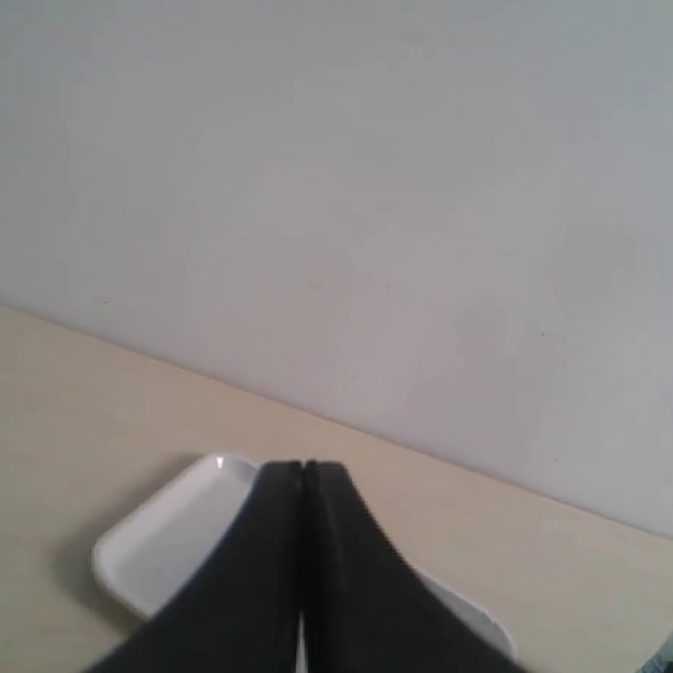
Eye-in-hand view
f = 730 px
> Suppose another picture is butted against this photo's left edge. Is the white tray near (145, 558) nearer that shared border than the opposite edge?
yes
> Splitting the image down the middle and listing items per half, on which half's list, left or right, does the white tray near (145, 558) not appear?
right
